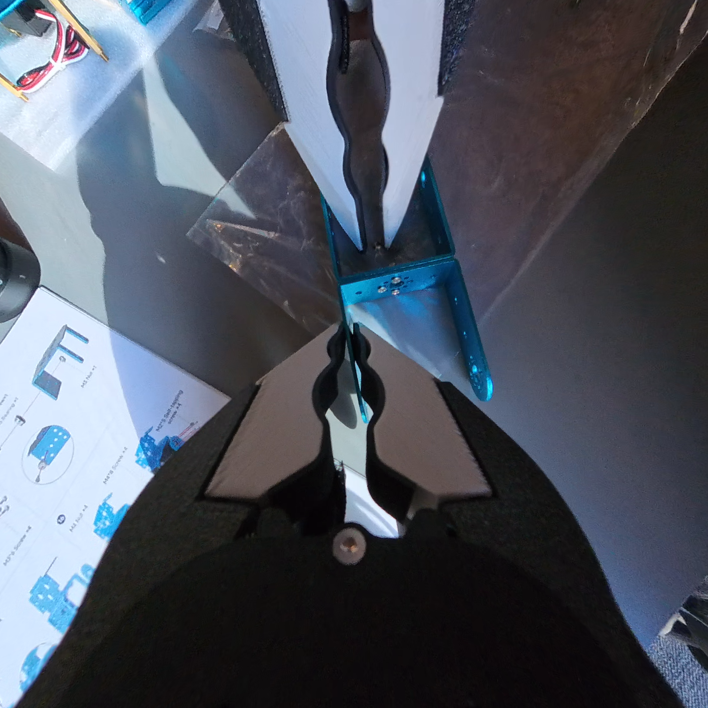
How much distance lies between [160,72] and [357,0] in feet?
0.60

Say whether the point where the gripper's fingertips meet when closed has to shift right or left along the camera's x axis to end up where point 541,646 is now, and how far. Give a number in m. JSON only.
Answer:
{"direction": "right", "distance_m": 0.026}

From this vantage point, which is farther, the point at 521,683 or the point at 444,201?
the point at 444,201

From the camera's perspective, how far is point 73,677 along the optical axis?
4.1 cm

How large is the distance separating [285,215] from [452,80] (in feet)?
0.42

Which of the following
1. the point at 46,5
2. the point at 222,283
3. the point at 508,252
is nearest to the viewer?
the point at 508,252

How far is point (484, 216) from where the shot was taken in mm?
160

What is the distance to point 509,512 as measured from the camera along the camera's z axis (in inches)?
2.39

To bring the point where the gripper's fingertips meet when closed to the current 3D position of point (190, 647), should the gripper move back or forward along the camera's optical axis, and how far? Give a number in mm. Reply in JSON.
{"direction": "back", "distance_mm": 112}

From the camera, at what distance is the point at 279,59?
111 mm

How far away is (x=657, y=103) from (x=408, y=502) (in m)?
0.24

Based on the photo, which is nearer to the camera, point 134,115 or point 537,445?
point 537,445

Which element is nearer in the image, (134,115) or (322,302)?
(322,302)

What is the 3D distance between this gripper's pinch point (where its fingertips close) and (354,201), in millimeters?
59

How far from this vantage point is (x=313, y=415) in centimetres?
8.3

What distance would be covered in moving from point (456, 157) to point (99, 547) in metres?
0.29

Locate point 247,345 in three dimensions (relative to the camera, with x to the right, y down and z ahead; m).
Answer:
(-0.060, -0.005, 0.168)

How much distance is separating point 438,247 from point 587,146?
3.86 inches

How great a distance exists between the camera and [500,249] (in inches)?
6.14

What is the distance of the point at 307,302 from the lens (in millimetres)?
167

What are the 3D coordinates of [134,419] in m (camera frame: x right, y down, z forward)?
(-0.126, 0.037, 0.170)

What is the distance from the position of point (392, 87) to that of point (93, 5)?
0.30 m

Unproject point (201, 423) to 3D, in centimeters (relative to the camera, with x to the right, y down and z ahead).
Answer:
(-8.4, 3.8, 16.4)

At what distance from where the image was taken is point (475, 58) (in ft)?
0.58

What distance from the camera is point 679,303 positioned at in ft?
0.45

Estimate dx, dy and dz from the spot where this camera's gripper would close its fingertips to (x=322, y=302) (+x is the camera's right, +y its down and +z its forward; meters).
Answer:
(-0.018, -0.014, 0.013)

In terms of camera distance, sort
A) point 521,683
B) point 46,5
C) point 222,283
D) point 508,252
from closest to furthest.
point 521,683, point 508,252, point 222,283, point 46,5
